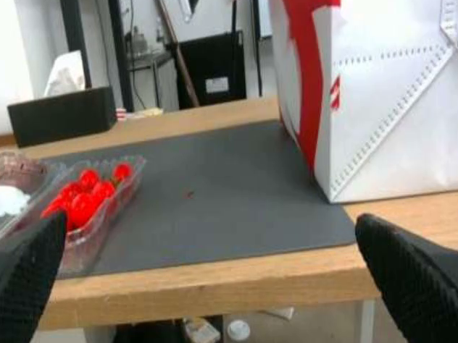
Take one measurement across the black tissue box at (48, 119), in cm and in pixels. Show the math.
Real span ≈ 24.2 cm
Endpoints: (12, 127), (115, 106)
Span in the image = sqrt((115 - 12)^2 + (127 - 106)^2) = 105 px
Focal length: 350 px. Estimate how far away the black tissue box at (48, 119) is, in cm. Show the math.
Distance = focal length * real span / span in the image = 350 * 24.2 / 105 = 80.7 cm
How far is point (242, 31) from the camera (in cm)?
265.4
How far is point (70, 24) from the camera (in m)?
1.000
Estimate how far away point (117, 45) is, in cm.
148.0
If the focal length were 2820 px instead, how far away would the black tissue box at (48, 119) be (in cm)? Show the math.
Distance = focal length * real span / span in the image = 2820 * 24.2 / 105 = 649.9 cm
